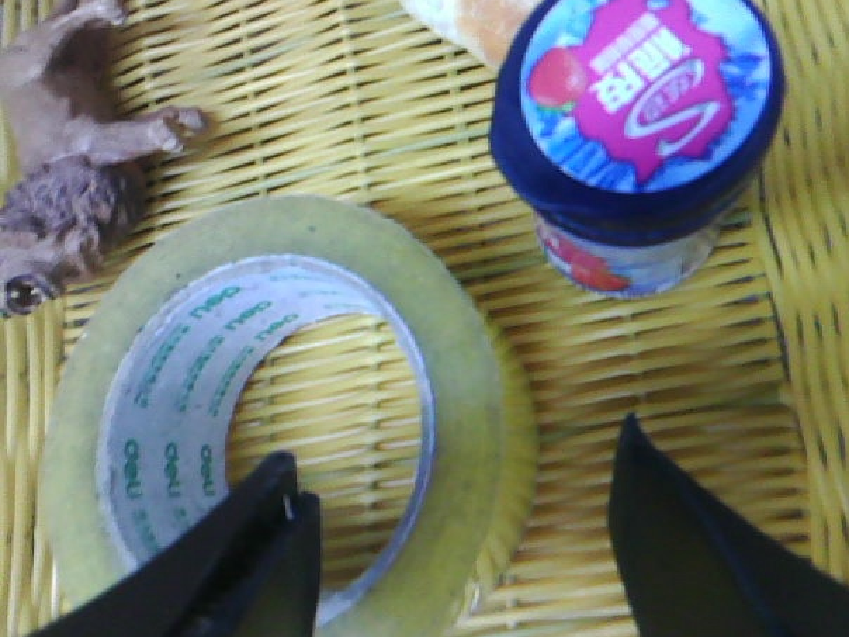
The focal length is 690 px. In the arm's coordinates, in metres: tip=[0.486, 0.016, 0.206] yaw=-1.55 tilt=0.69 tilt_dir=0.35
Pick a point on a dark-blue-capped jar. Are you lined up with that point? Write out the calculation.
Dark-blue-capped jar: pixel (640, 114)
Going straight down, the gripper lands at: (494, 500)
Offset right in the picture ~ 0.035 m
Offset up in the picture ~ 0.061 m
Picture right, in the arm's axes = (cos(yaw), sin(yaw)) = (cos(-1.55), sin(-1.55)) = (0.021, -1.000)
Picture up, in the arm's axes = (-sin(yaw), cos(yaw)) = (1.000, 0.021)
Move = offset right * picture right + offset up * picture up = 0.035 * (0.021, -1.000) + 0.061 * (1.000, 0.021) = (0.062, -0.034) m
New position = tip + move = (0.486, 0.016) + (0.062, -0.034) = (0.548, -0.018) m
Distance to move = sqrt(0.062**2 + (-0.034)**2) = 0.071 m
Lined up (within 0.02 m)? 0.071 >= 0.02, so no
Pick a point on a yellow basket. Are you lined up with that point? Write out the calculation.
Yellow basket: pixel (830, 340)
Going straight down, the gripper lands at: (494, 500)
Offset right in the picture ~ 0.074 m
Offset up in the picture ~ 0.034 m
Picture right, in the arm's axes = (cos(yaw), sin(yaw)) = (cos(-1.55), sin(-1.55)) = (0.021, -1.000)
Picture up, in the arm's axes = (-sin(yaw), cos(yaw)) = (1.000, 0.021)
Move = offset right * picture right + offset up * picture up = 0.074 * (0.021, -1.000) + 0.034 * (1.000, 0.021) = (0.036, -0.073) m
New position = tip + move = (0.486, 0.016) + (0.036, -0.073) = (0.522, -0.057) m
Distance to move = sqrt(0.036**2 + (-0.073)**2) = 0.081 m
Lined up (within 0.02 m)? 0.081 >= 0.02, so no
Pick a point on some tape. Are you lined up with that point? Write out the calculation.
Tape: pixel (283, 425)
Going straight down, the gripper lands at: (494, 500)
Offset right in the picture ~ -0.074 m
Offset up in the picture ~ 0.024 m
Picture right, in the arm's axes = (cos(yaw), sin(yaw)) = (cos(-1.55), sin(-1.55)) = (0.021, -1.000)
Picture up, in the arm's axes = (-sin(yaw), cos(yaw)) = (1.000, 0.021)
Move = offset right * picture right + offset up * picture up = -0.074 * (0.021, -1.000) + 0.024 * (1.000, 0.021) = (0.022, 0.075) m
New position = tip + move = (0.486, 0.016) + (0.022, 0.075) = (0.508, 0.091) m
Distance to move = sqrt(0.022**2 + 0.075**2) = 0.078 m
Lined up (within 0.02 m)? 0.078 >= 0.02, so no
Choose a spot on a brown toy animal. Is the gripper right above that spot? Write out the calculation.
Brown toy animal: pixel (70, 172)
Going straight down, the gripper lands at: (494, 500)
Offset right in the picture ~ -0.124 m
Offset up in the picture ~ 0.096 m
Picture right, in the arm's axes = (cos(yaw), sin(yaw)) = (cos(-1.55), sin(-1.55)) = (0.021, -1.000)
Picture up, in the arm's axes = (-sin(yaw), cos(yaw)) = (1.000, 0.021)
Move = offset right * picture right + offset up * picture up = -0.124 * (0.021, -1.000) + 0.096 * (1.000, 0.021) = (0.093, 0.126) m
New position = tip + move = (0.486, 0.016) + (0.093, 0.126) = (0.579, 0.142) m
Distance to move = sqrt(0.093**2 + 0.126**2) = 0.157 m
Lined up (within 0.02 m)? 0.157 >= 0.02, so no
